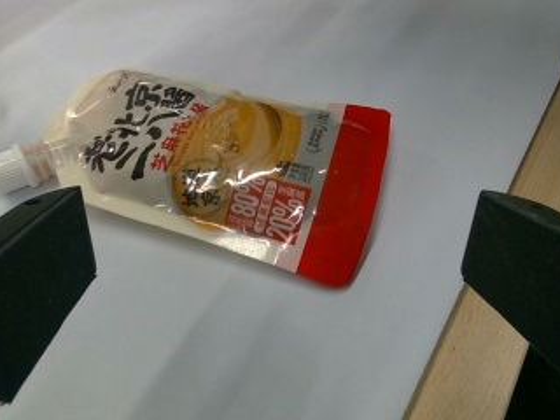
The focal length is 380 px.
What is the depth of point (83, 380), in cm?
13.1
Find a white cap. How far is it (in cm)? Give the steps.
Location: (18, 168)
Edge pixels: (10, 151), (25, 186)
Span in the image = sqrt((25 - 10)**2 + (186 - 151)**2) = 38 px
Real span ~ 1.6 cm
Depth = focal length * real span / span in the image = 380 * 1.6 / 38 = 16.0 cm
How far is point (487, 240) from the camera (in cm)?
8.3
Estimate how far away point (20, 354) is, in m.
0.066
